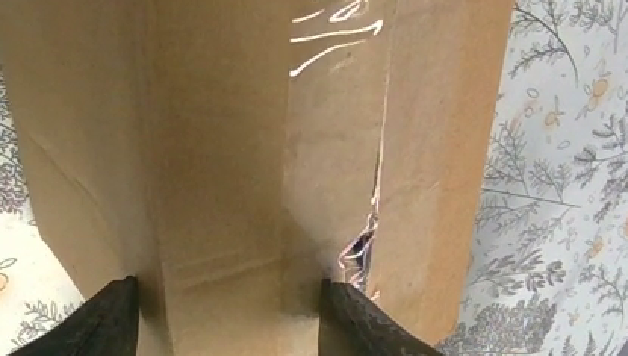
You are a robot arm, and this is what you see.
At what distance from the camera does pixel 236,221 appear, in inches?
Estimated at 5.0 inches.
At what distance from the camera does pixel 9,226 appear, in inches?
Estimated at 9.1 inches.
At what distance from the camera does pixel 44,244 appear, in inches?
Estimated at 9.5 inches.
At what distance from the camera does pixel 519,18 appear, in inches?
Estimated at 13.6 inches.
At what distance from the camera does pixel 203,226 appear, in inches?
Estimated at 4.8 inches.
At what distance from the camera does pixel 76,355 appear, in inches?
Estimated at 3.5 inches.
